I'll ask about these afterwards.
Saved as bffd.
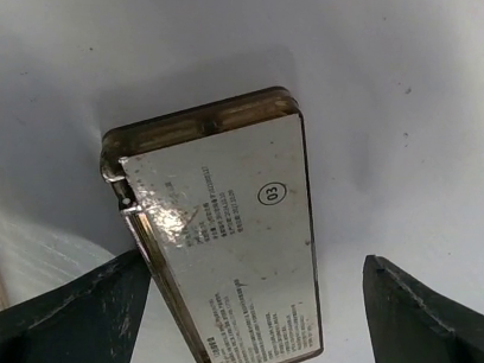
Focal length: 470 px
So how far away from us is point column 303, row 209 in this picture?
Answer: Approx. 137 millimetres.
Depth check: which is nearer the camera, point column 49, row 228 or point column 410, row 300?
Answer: Point column 410, row 300.
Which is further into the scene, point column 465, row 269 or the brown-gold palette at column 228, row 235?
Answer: Point column 465, row 269.
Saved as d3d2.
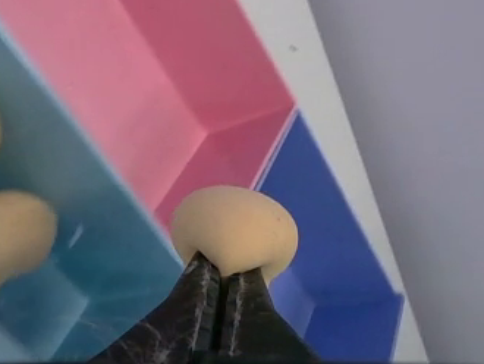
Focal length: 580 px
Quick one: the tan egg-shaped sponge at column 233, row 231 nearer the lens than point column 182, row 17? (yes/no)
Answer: Yes.
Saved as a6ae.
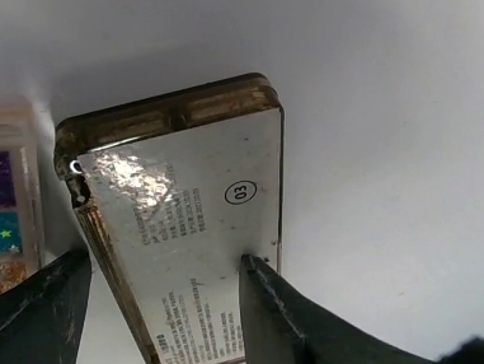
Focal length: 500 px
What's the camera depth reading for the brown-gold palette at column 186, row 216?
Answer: Approx. 125 millimetres.
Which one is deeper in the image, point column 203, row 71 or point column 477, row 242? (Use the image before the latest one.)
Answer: Point column 477, row 242.
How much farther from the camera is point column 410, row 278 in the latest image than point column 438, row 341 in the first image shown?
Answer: 132 millimetres.
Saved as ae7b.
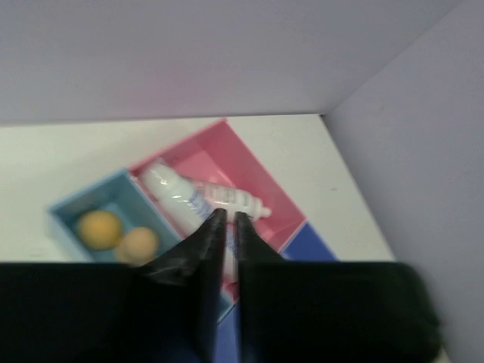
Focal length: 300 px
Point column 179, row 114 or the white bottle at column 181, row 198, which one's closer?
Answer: The white bottle at column 181, row 198.
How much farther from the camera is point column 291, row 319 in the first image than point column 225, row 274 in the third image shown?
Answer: 24 millimetres.
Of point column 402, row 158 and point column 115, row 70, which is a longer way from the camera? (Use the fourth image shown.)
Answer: Point column 402, row 158.
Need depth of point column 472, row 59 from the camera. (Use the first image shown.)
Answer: Approx. 130 millimetres.
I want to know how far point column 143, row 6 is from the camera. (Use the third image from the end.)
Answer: Approx. 339 millimetres.
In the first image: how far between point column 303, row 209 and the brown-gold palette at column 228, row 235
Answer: Approx. 23 millimetres.
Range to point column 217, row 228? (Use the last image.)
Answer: Approx. 117 millimetres.
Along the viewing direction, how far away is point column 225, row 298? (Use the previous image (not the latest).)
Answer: Approx. 157 millimetres.
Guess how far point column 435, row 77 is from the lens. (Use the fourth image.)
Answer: Approx. 488 millimetres.
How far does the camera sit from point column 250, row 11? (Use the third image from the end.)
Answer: Approx. 479 millimetres.
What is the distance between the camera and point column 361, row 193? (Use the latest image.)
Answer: Approx. 618 millimetres.
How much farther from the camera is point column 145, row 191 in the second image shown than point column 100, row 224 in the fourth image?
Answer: 52 millimetres.
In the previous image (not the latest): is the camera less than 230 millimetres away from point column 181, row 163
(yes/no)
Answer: Yes.
